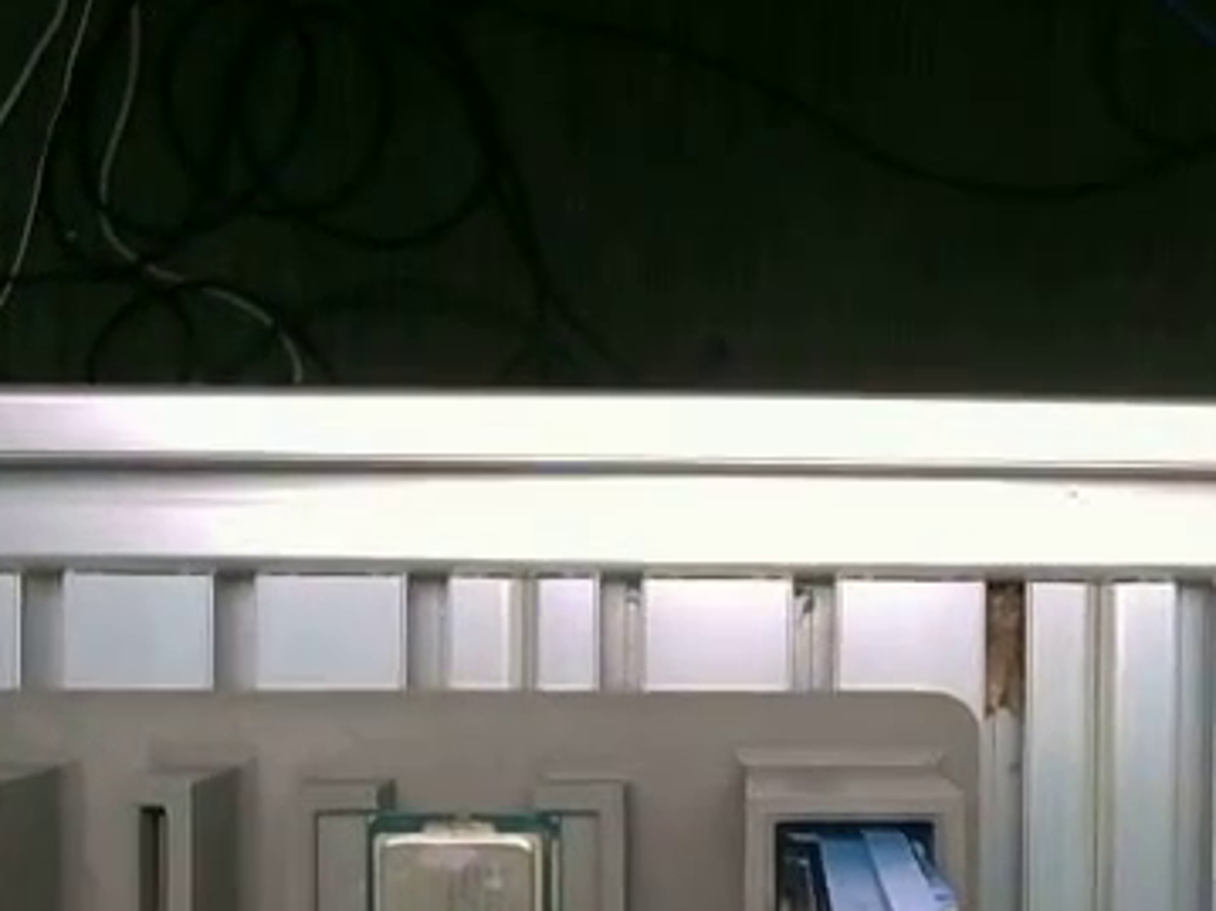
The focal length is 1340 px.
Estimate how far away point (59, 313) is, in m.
1.10
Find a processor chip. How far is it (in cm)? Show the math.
Pixel: (462, 885)
Opposite edges: (370, 909), (553, 909)
Size in pixels = 553 - 370 = 183 px
True size ≈ 3.5 cm
Depth = focal length × true size / size in pixels = 1340 × 3.5 / 183 = 25.6 cm
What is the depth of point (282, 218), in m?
1.10
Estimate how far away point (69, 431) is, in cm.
27.2
